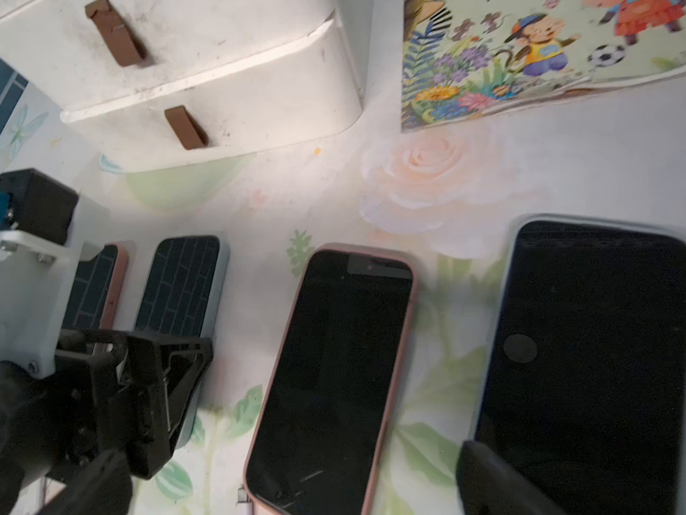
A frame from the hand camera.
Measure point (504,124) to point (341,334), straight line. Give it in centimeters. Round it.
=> Point (341,334) lies at a distance from point (504,124) of about 17 centimeters.
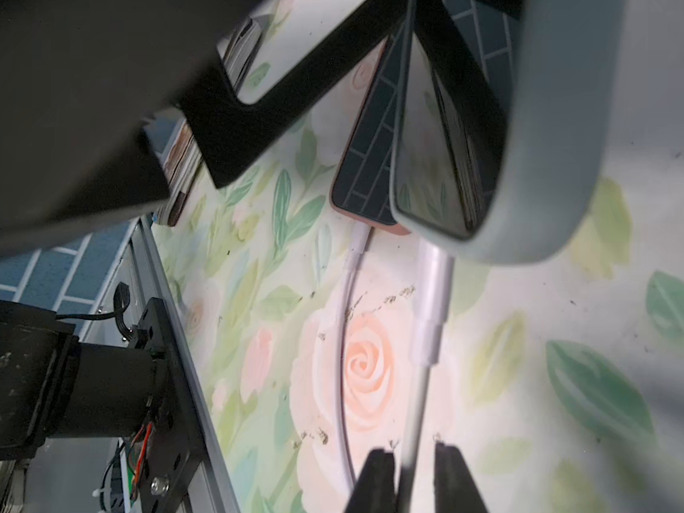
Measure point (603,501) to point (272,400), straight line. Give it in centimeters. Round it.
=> Point (272,400) lies at a distance from point (603,501) of about 18 centimeters.
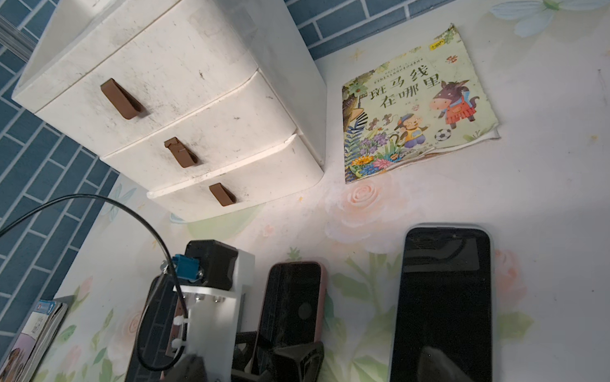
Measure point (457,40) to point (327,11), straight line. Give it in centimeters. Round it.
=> Point (327,11) lies at a distance from point (457,40) of about 24 centimeters.
